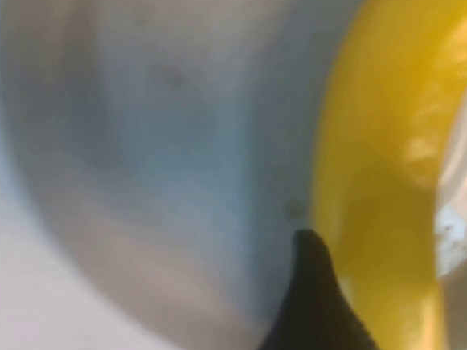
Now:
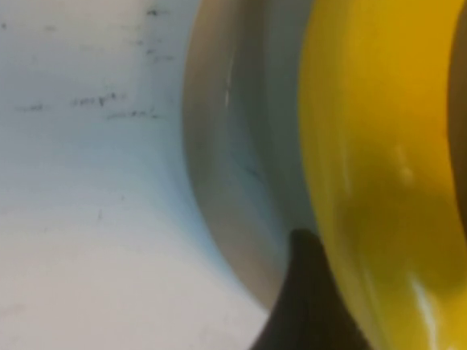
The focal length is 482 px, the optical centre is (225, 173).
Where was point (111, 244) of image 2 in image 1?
out of view
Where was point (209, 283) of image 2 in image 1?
[59, 275]
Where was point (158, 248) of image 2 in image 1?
[4, 235]
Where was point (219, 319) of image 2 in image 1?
[71, 313]
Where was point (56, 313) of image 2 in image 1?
out of view
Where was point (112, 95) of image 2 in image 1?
out of view
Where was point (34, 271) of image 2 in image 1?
out of view
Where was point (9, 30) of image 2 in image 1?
out of view
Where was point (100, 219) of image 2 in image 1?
out of view
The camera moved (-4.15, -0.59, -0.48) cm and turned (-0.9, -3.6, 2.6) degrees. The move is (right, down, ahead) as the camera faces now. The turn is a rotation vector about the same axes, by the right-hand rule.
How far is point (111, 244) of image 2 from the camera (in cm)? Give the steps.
Same point in image 1: out of view, so can't triangulate
Estimated depth: about 18.4 cm
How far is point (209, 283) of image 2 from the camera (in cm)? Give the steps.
Same point in image 1: (59, 275)
Lens distortion: small
Corrected for the turn = (59, 275) rotated by (0.9, 3.6, -2.6) degrees = (97, 272)
Disparity in x = 97 - 209 = -112 px
Pixels from centre = 97 - 225 = -128 px
Depth = (focal length * move right - pixels from centre * move ahead) / disparity = (482 * (-4.15) - (-128) * (-0.48)) / (-112) = (-2000.3 - 61.44) / (-112) = -2061.74 / (-112) = 18.4 cm
